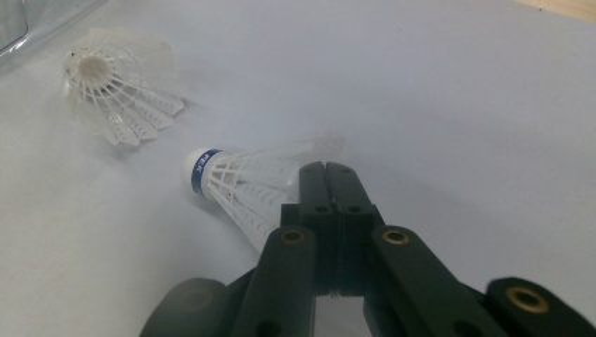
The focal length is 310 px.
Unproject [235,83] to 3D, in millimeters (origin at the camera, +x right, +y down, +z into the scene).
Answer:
(-41, -56, 204)

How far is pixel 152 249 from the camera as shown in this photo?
6.00 inches

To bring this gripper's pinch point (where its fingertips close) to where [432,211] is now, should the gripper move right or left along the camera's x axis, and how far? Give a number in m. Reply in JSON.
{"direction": "right", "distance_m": 0.060}

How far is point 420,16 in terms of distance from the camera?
0.228m

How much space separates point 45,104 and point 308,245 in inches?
8.79

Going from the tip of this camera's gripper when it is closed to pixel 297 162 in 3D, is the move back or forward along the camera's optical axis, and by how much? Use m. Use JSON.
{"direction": "forward", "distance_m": 0.055}

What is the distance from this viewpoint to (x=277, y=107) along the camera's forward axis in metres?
0.192

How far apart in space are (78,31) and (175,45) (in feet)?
0.274

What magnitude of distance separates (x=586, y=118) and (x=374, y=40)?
137 millimetres

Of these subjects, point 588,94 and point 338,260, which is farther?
point 588,94

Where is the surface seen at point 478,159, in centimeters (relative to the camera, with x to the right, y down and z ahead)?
(10.1, -0.5, 16.9)

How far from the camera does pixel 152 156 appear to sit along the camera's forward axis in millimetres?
179

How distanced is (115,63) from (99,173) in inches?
3.15

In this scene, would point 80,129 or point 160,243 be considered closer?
point 160,243

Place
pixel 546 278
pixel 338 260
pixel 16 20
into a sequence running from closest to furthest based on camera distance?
pixel 338 260, pixel 546 278, pixel 16 20

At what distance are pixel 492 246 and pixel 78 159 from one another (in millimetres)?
231

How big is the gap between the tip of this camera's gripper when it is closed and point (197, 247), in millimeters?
78

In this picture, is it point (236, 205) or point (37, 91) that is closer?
point (236, 205)

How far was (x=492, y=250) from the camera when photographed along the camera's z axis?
0.145 meters

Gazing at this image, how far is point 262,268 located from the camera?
6.3 cm

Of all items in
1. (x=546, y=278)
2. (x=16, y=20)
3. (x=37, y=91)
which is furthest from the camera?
(x=16, y=20)

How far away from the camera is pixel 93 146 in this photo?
0.184 m

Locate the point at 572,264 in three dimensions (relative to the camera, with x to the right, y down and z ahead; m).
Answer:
(0.127, 0.045, 0.140)

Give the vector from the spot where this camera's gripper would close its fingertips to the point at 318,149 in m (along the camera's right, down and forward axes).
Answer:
(0.003, -0.017, 0.063)

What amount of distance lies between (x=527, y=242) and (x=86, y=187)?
0.763ft

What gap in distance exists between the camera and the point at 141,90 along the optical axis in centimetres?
20.2

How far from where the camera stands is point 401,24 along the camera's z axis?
22.4 cm
